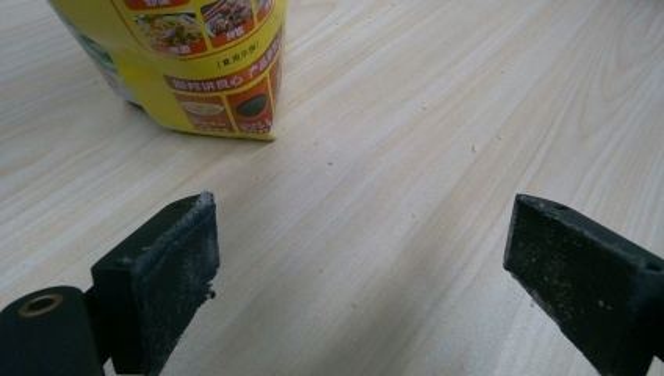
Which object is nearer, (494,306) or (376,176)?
(494,306)

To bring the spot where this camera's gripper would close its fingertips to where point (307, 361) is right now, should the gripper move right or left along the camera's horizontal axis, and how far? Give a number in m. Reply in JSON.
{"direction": "left", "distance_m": 0.018}

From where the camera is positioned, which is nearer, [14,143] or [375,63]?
[14,143]

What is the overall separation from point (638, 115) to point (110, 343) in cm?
26.6

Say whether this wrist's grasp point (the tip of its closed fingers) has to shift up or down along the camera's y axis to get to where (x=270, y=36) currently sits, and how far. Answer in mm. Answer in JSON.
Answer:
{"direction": "up", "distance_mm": 58}

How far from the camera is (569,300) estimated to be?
72 mm

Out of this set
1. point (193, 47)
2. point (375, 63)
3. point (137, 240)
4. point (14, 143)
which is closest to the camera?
point (137, 240)

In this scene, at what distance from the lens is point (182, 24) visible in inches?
3.50

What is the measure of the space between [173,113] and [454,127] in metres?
0.132

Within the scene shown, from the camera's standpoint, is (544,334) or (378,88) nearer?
(544,334)

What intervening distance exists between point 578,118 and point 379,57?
0.384ft

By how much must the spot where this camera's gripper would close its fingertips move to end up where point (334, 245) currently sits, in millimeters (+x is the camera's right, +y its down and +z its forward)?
(-9, 15, 20)

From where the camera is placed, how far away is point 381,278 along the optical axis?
12.9cm

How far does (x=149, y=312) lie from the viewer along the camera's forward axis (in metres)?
0.061

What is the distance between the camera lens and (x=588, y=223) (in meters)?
0.073

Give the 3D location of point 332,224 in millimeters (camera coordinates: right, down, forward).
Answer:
(0, 15, 138)

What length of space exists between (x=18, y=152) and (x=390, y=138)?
0.528 ft

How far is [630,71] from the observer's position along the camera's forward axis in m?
0.220

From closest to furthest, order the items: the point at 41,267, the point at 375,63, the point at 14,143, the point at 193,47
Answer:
the point at 193,47
the point at 41,267
the point at 14,143
the point at 375,63

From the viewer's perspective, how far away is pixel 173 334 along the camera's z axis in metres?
0.070

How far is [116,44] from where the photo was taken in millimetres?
97

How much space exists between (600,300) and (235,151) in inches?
5.28

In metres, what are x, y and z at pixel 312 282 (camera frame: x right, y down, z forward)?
(-0.007, 0.035, 0.125)

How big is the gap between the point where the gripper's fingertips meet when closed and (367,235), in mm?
27

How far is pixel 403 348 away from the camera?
0.117 metres

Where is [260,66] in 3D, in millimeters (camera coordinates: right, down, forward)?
(-24, -41, 115)

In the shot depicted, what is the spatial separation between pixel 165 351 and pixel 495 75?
0.211m
